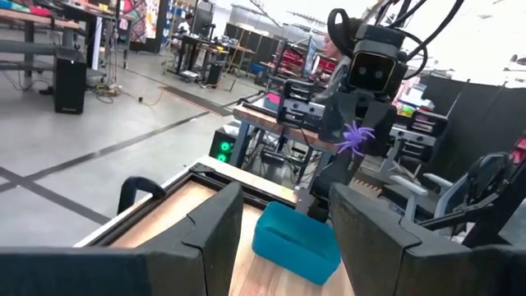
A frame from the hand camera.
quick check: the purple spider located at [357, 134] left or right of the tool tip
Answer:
Looks like right.
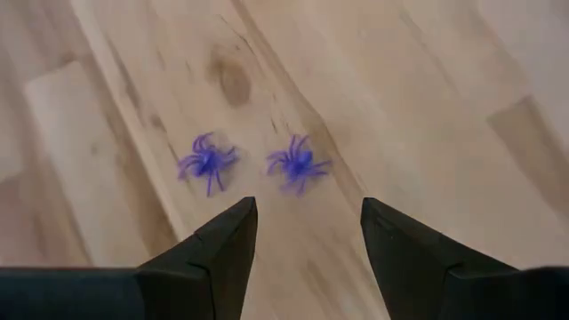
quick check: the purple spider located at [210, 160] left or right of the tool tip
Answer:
Looks like left.
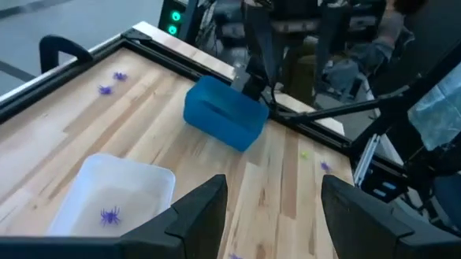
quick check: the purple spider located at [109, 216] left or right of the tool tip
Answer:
Looks like left.
